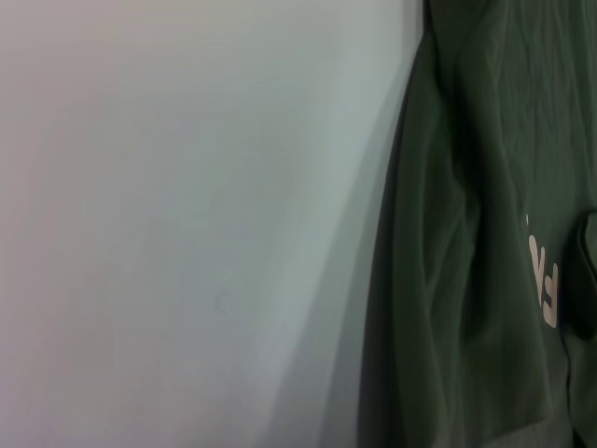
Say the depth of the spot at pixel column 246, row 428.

0.143m.

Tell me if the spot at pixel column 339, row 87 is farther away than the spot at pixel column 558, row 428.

no

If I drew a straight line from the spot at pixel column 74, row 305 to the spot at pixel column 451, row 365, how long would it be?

Roughly 0.149m.

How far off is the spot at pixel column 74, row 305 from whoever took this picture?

About 0.108m from the camera.

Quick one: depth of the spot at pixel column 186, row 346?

It's about 0.129m away.

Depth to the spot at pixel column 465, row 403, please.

Its depth is about 0.227m.

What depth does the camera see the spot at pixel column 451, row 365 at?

It's roughly 0.213m from the lens.

